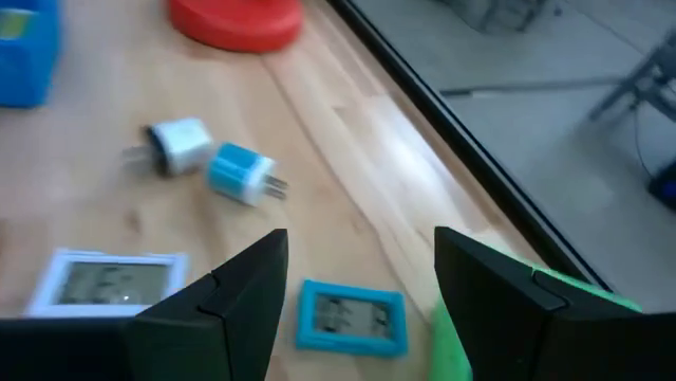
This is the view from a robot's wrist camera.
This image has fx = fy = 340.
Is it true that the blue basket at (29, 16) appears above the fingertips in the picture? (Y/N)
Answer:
Y
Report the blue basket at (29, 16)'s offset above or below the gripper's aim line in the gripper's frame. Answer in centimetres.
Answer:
Up by 8.4cm
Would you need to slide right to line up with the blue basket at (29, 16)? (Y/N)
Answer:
N
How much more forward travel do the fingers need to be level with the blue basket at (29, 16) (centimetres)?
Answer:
Approximately 17.1cm
